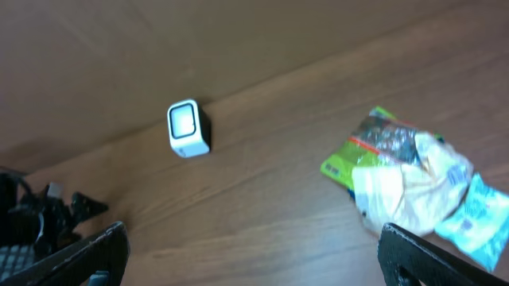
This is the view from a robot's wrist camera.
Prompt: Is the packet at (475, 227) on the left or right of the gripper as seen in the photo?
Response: right

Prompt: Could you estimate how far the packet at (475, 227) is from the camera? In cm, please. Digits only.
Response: 36.9

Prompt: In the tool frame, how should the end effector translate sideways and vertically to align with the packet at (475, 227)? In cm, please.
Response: right 32.2, down 19.5

